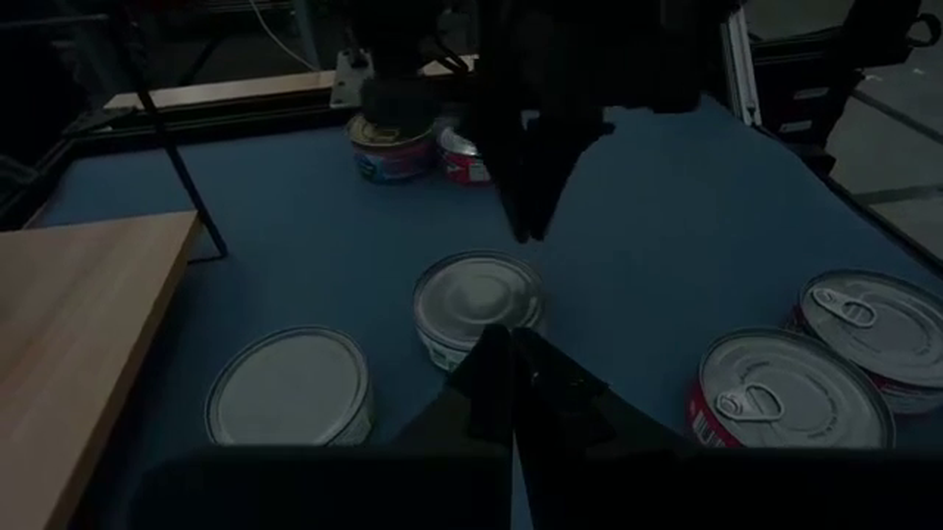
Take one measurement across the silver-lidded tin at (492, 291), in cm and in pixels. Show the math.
True size ≈ 8.2 cm
Opposite edges: (417, 329), (535, 271)
Apparent size = √((535 − 417)² + (329 − 271)²) = 131 px
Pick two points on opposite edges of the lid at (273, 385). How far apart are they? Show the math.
True size ≈ 8.3 cm
Opposite edges: (214, 385), (367, 385)
Apparent size = 367 − 214 = 153 px
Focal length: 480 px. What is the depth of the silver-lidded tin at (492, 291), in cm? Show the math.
Distance = focal length × true size / apparent size = 480 × 8.2 / 131 = 30.0 cm
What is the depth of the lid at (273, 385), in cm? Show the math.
Distance = focal length × true size / apparent size = 480 × 8.3 / 153 = 26.0 cm
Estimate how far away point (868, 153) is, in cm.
199.3
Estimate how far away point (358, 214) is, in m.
0.42
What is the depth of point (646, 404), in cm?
27.3
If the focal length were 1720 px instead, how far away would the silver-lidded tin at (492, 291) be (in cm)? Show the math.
Distance = focal length × true size / apparent size = 1720 × 8.2 / 131 = 107.7 cm
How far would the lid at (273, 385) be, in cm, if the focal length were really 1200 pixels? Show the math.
Distance = focal length × true size / apparent size = 1200 × 8.3 / 153 = 65.1 cm
